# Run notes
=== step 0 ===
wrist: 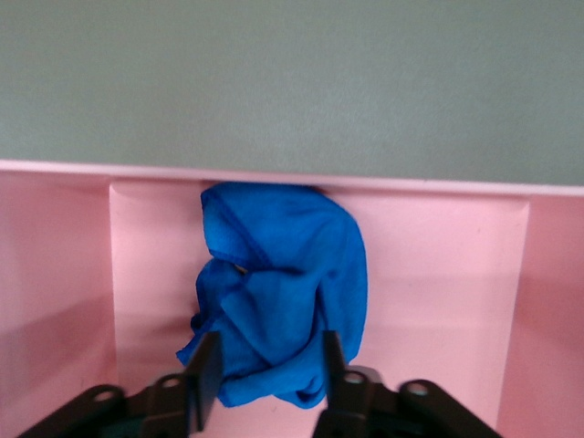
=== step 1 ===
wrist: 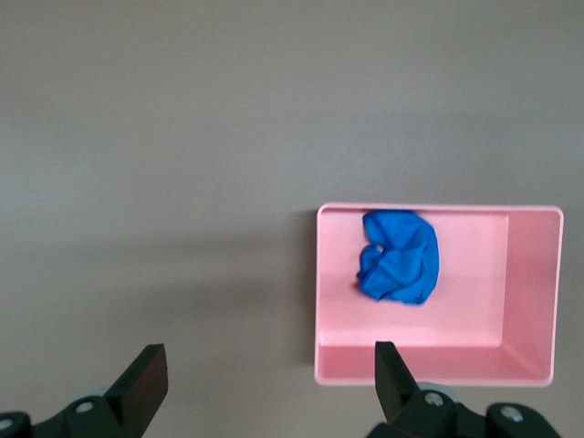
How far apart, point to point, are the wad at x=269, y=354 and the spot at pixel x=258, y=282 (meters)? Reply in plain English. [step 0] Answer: The Euclidean distance from the wad at x=269, y=354 to the spot at pixel x=258, y=282 measures 0.046 metres.
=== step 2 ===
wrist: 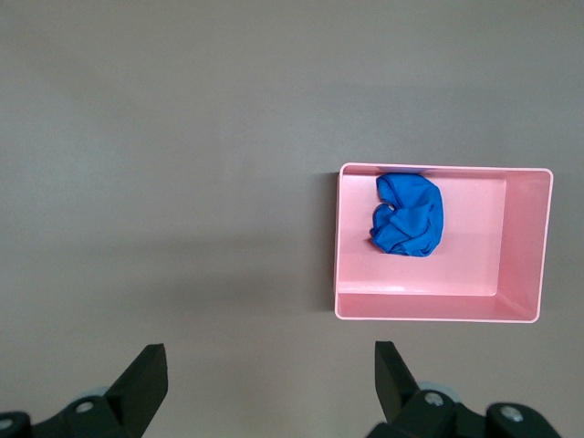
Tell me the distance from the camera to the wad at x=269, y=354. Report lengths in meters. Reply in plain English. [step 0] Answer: In camera coordinates, the wad at x=269, y=354 has a depth of 0.219 metres.
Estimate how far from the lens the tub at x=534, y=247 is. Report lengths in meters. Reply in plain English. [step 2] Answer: The camera is separated from the tub at x=534, y=247 by 0.565 metres.
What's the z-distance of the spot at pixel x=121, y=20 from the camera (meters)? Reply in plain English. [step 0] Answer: The distance from the camera to the spot at pixel x=121, y=20 is 0.234 metres.
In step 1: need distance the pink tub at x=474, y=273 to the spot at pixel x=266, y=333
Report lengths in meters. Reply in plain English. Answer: distance from the pink tub at x=474, y=273 to the spot at pixel x=266, y=333 is roughly 0.349 metres
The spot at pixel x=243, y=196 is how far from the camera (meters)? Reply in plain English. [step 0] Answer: The spot at pixel x=243, y=196 lies at roughly 0.240 metres from the camera.
